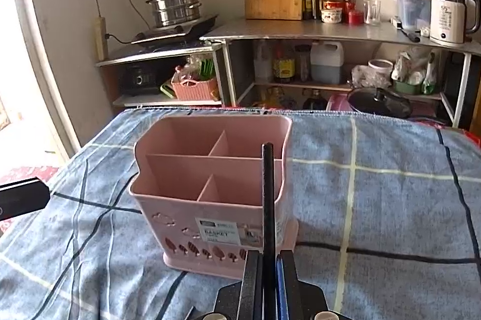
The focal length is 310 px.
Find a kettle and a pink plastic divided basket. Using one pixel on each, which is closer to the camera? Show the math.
Kettle: at (449, 9), depth ≈ 84.1 cm
Pink plastic divided basket: at (205, 230), depth ≈ 27.8 cm
Compare the depths: 27.8 < 84.1
Answer: pink plastic divided basket
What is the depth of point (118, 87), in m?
1.555
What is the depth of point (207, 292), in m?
0.302
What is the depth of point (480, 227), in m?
0.315
